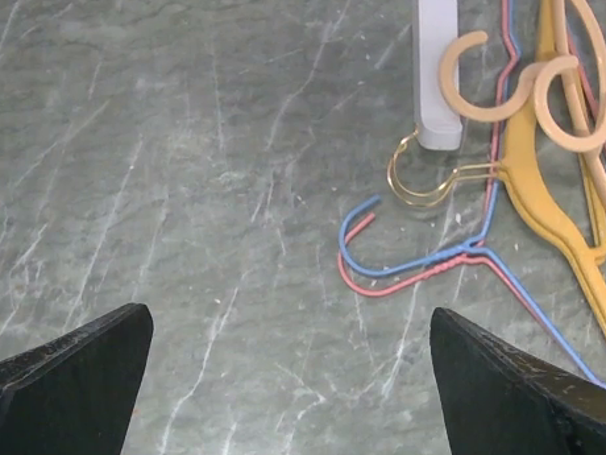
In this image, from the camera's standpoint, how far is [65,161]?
389 mm

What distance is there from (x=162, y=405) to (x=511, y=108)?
1.080 feet

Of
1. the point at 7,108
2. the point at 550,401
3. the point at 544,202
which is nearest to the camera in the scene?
the point at 550,401

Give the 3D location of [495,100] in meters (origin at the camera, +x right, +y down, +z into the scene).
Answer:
(0.148, -0.096, 0.397)

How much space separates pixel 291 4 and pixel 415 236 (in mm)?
201

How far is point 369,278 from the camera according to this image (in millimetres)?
382

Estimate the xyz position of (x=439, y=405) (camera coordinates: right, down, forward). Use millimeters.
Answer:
(101, 132, 373)

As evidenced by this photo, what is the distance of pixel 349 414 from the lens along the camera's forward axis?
37.1 cm

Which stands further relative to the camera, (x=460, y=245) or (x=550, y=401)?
(x=460, y=245)

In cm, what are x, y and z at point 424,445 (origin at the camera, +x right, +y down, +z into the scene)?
(9.0, 16.0, 37.0)

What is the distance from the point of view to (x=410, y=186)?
390 mm

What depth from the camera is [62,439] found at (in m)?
0.101

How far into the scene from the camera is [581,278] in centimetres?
37.2

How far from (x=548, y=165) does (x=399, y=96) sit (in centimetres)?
12.5

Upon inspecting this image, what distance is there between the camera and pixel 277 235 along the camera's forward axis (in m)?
0.385

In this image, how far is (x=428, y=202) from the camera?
389 mm

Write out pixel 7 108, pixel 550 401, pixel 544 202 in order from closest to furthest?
pixel 550 401 → pixel 544 202 → pixel 7 108

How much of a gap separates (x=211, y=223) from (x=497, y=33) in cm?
26.4

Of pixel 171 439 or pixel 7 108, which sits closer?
pixel 171 439

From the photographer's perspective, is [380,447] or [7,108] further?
[7,108]

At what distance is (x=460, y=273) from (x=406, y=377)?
0.087 m

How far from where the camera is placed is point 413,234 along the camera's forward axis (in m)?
0.387

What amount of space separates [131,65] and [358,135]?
18.1 centimetres
